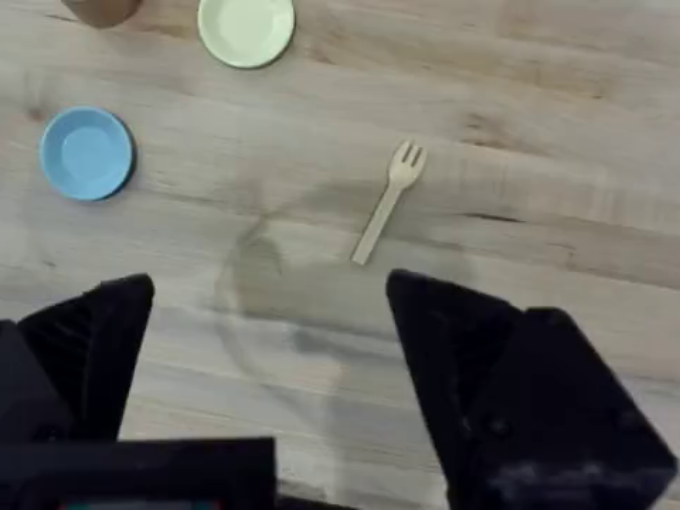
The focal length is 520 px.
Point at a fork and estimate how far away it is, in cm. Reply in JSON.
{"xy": [408, 160], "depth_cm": 43.8}
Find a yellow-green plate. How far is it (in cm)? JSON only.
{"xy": [245, 26], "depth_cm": 43.3}
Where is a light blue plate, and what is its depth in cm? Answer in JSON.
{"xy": [87, 143], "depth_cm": 44.4}
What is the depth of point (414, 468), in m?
0.459
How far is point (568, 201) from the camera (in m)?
0.439
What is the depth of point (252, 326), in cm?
45.5
